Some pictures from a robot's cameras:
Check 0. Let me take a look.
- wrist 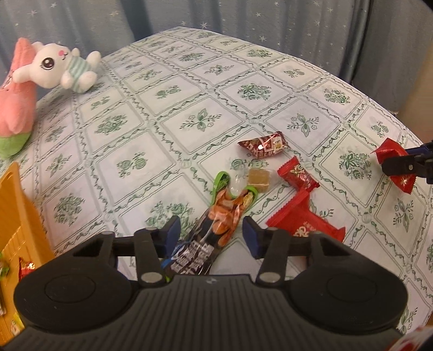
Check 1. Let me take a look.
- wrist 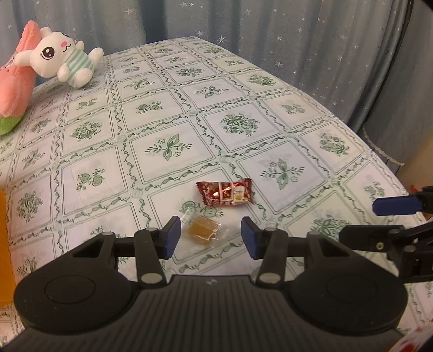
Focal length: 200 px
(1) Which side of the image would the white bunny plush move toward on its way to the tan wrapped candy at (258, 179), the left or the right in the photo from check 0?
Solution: right
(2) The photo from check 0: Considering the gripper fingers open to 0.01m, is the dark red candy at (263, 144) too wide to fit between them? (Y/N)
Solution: Y
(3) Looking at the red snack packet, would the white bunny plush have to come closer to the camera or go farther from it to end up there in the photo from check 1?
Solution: closer
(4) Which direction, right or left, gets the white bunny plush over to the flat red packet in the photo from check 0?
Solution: right
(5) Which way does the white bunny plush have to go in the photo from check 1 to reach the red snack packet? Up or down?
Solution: down
